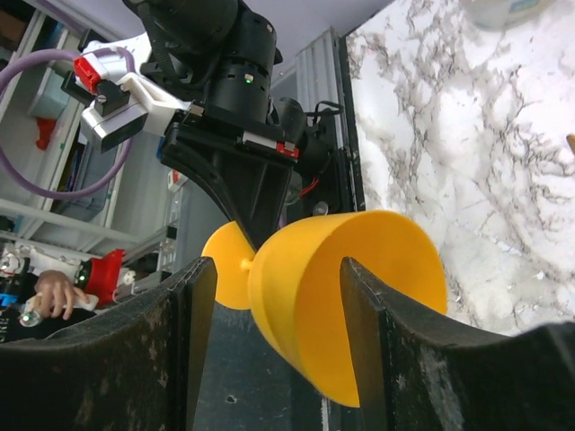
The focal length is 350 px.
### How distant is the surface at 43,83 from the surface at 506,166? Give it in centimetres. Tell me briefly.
The straight-line distance between the surface at 506,166 and the surface at 43,83 is 257.3 cm.

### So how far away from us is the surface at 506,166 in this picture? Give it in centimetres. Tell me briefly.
The camera sees the surface at 506,166 at a depth of 37.5 cm.

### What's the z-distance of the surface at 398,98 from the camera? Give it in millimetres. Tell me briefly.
The z-distance from the camera to the surface at 398,98 is 510 mm.

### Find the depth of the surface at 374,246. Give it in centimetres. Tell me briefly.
The range from the camera to the surface at 374,246 is 15.4 cm.

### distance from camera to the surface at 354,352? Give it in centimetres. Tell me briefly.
The depth of the surface at 354,352 is 11.5 cm.

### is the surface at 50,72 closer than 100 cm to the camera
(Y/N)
N

